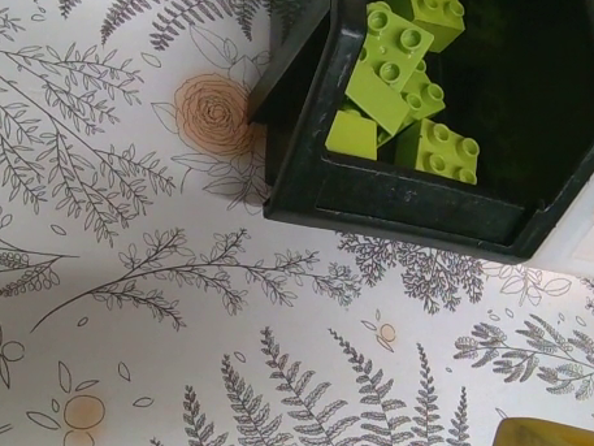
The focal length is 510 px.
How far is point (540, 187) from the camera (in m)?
0.20
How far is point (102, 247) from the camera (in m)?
0.18
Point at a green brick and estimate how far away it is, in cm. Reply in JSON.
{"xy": [398, 44], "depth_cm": 21.4}
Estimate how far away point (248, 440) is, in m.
0.18
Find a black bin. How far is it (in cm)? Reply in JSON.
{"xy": [530, 79], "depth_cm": 21.3}
